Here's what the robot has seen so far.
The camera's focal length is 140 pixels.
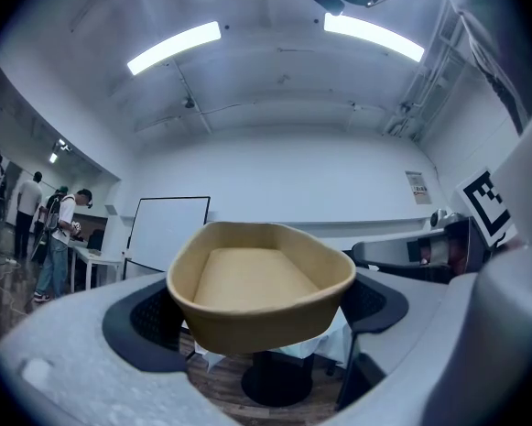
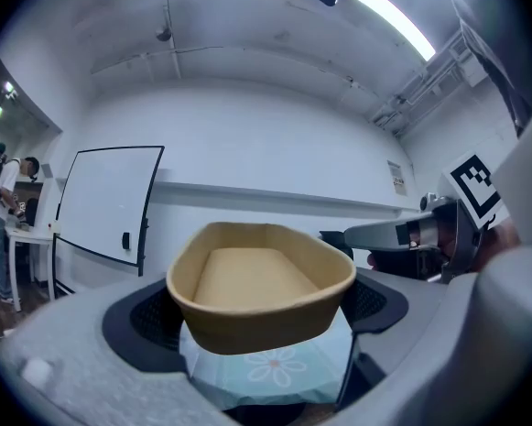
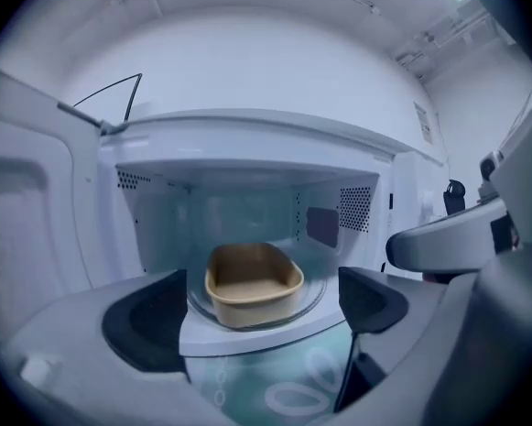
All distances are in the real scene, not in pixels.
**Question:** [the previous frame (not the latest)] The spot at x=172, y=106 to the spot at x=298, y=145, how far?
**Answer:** Around 1.53 m

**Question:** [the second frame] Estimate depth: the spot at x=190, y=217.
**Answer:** Around 1.13 m

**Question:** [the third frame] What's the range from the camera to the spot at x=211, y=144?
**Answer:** Around 0.10 m

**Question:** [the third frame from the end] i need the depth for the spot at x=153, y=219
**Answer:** Around 1.49 m

